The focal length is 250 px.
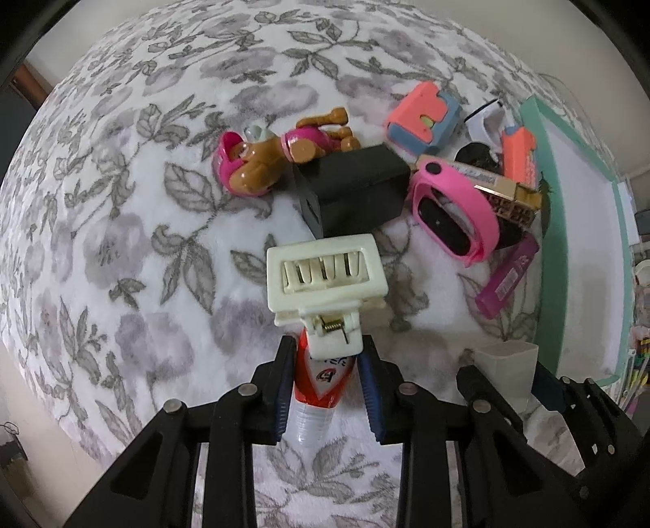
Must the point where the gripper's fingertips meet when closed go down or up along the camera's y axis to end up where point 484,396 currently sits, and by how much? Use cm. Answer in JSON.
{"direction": "down", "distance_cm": 2.3}

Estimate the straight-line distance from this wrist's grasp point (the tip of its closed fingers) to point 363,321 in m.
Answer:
0.03

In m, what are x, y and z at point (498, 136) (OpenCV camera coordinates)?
(0.153, -0.125, 0.153)

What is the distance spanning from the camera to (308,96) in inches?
6.00

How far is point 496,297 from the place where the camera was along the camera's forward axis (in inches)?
5.32

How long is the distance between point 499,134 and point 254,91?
0.21 metres

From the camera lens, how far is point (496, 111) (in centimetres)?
13.1

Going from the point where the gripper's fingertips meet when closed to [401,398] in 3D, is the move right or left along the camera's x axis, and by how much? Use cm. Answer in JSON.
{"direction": "right", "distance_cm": 2.6}

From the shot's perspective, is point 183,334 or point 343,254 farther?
point 183,334

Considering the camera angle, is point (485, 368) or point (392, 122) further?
point (392, 122)

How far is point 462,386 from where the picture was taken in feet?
0.38

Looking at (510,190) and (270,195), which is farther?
(270,195)

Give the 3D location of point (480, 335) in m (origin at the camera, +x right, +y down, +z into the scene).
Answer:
(0.107, 0.038, 0.143)

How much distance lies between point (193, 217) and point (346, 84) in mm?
156

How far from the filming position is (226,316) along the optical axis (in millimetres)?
135

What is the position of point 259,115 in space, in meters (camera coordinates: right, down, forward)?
(-0.046, -0.118, 0.149)

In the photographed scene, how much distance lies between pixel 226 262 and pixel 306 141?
0.266ft

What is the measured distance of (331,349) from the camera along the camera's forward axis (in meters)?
0.10

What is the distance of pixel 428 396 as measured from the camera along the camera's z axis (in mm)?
73

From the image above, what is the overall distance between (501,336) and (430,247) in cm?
8.7

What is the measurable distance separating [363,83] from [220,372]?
237 mm

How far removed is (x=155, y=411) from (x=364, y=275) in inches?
6.43

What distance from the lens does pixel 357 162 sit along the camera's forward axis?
0.11 meters

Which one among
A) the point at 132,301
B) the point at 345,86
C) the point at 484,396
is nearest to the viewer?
the point at 484,396

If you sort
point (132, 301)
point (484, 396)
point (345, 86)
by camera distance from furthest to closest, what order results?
point (345, 86) > point (132, 301) > point (484, 396)

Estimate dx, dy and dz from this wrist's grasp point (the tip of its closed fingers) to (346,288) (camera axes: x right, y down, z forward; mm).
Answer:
(9, -31, -30)

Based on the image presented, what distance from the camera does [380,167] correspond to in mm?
108
